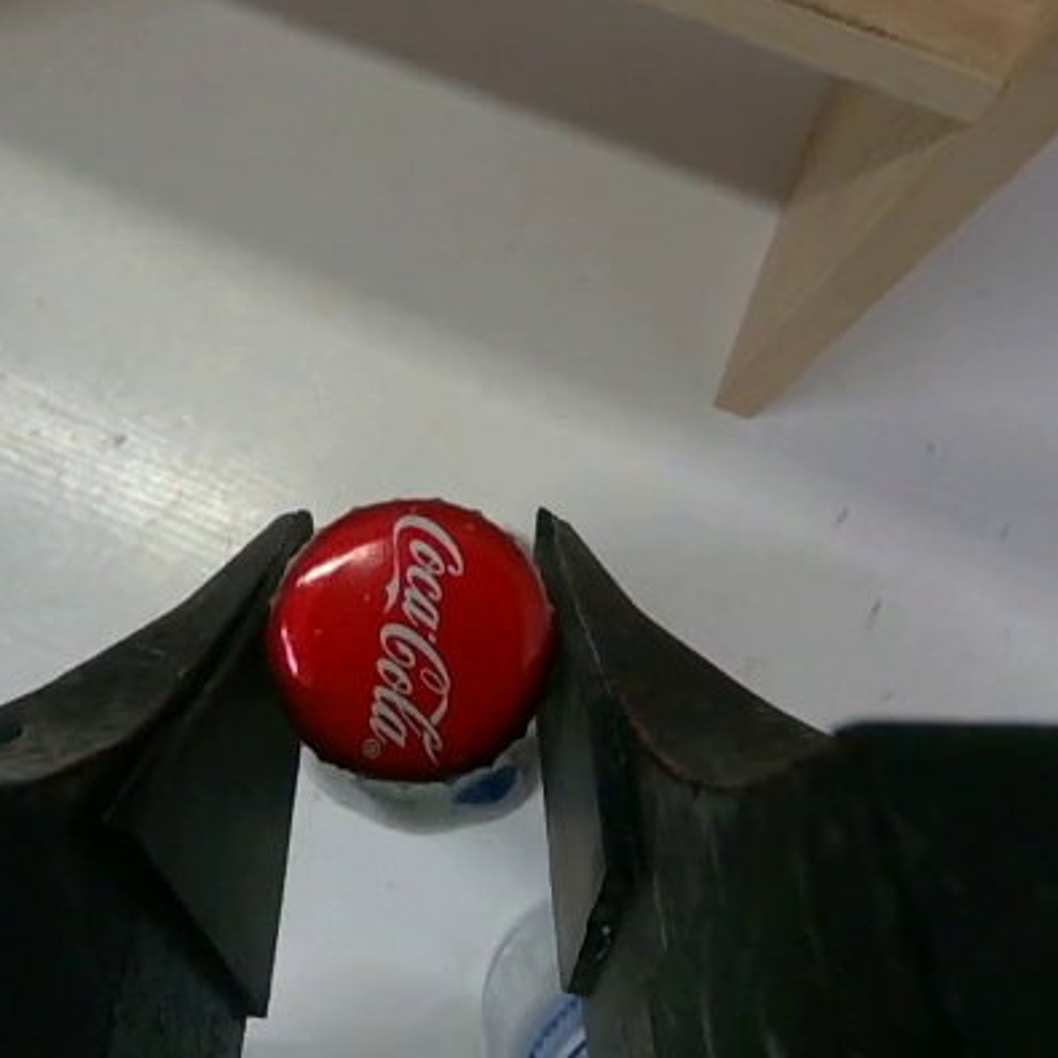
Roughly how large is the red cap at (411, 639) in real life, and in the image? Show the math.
Physical size ≈ 2.8 cm
Edges: (367, 507), (456, 773)
Size in pixels = √((456 − 367)² + (773 − 507)²) = 280 px
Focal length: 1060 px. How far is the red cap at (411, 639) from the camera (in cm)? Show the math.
Depth = focal length × physical size ÷ size in pixels = 1060 × 2.8 ÷ 280 = 10.6 cm
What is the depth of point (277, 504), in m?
0.392
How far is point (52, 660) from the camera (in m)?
0.373
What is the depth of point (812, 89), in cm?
45.1
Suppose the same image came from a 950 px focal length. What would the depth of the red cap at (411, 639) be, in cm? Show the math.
Depth = focal length × physical size ÷ size in pixels = 950 × 2.8 ÷ 280 = 9.5 cm
